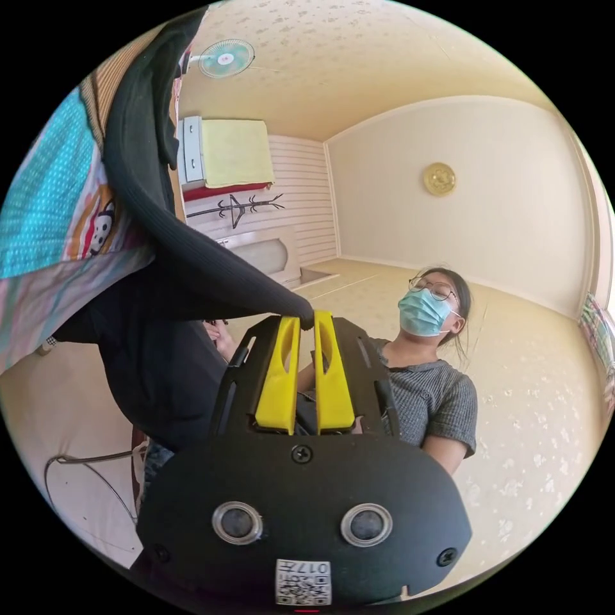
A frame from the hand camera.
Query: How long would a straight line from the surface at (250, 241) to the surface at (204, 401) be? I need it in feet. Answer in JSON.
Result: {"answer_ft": 8.7}
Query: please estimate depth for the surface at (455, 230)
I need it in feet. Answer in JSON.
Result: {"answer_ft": 5.5}
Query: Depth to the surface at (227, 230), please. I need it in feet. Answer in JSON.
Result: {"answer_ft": 7.4}
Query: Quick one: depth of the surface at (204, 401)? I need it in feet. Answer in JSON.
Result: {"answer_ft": 0.9}
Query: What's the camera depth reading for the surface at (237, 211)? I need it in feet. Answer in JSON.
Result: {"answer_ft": 7.1}
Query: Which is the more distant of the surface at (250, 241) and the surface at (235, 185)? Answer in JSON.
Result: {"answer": "surface at (250, 241)"}
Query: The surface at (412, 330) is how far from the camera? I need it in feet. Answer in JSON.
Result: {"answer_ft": 1.5}
